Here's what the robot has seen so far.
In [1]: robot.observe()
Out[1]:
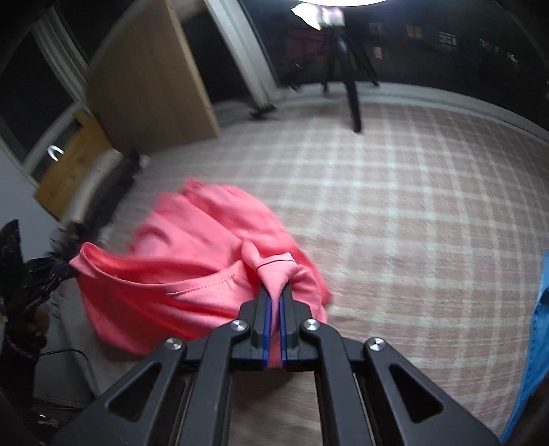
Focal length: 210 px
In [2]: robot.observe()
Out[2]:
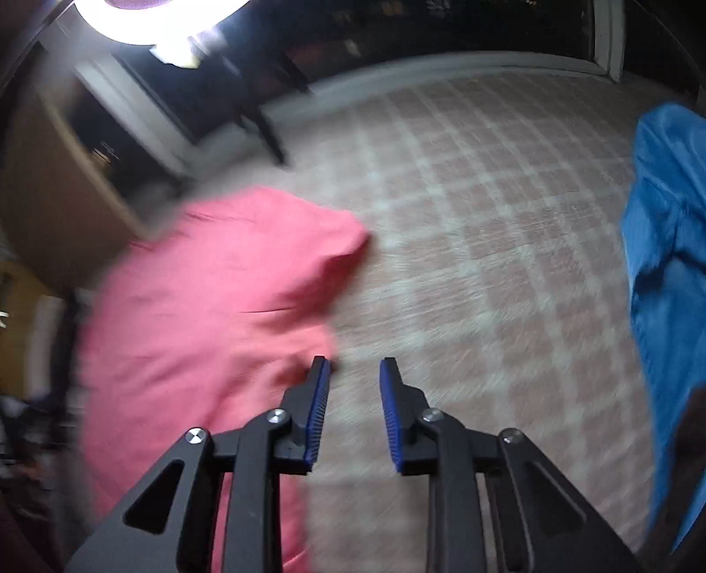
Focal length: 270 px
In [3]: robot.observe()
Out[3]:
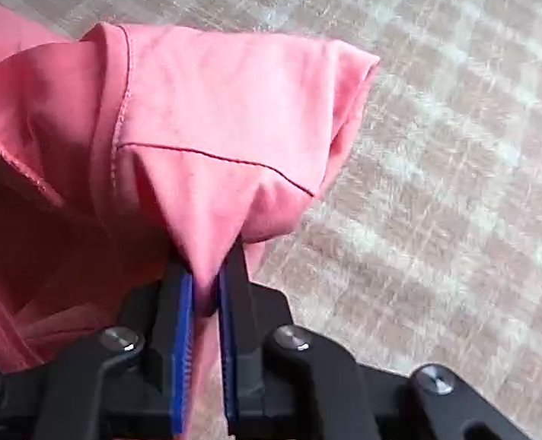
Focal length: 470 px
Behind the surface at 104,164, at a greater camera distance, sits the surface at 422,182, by 11.6 cm.
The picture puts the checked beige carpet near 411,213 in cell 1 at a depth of 23.7 cm.
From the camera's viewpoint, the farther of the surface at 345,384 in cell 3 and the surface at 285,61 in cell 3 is the surface at 285,61 in cell 3.
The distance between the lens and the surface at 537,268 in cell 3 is 23.1 cm.
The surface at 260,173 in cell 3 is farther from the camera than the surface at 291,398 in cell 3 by 5.2 cm.
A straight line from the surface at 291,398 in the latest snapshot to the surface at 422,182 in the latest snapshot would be 18.4 cm long.
